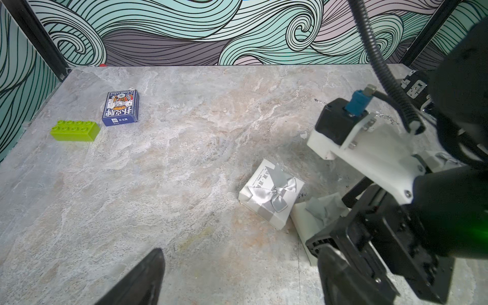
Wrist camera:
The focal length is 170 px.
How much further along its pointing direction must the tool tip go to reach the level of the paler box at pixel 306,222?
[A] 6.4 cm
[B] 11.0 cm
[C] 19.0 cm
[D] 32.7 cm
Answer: [B]
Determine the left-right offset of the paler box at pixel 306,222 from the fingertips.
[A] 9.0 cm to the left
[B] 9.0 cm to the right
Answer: [B]
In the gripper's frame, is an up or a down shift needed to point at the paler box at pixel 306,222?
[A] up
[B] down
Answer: [B]
